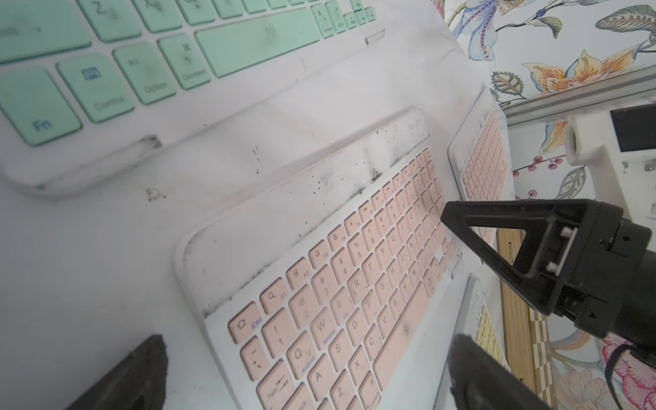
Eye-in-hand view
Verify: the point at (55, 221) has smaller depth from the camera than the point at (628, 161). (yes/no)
yes
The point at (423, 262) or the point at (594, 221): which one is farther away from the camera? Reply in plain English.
That would be the point at (423, 262).
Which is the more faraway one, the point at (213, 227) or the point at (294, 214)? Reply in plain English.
The point at (294, 214) is more distant.
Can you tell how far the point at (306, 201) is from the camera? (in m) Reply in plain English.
0.152 m or so.
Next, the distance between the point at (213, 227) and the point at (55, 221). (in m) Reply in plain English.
About 0.048 m.
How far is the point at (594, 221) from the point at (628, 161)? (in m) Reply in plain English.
That's roughly 0.085 m.
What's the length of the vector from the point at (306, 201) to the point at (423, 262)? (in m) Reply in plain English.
Straight line: 0.140 m.
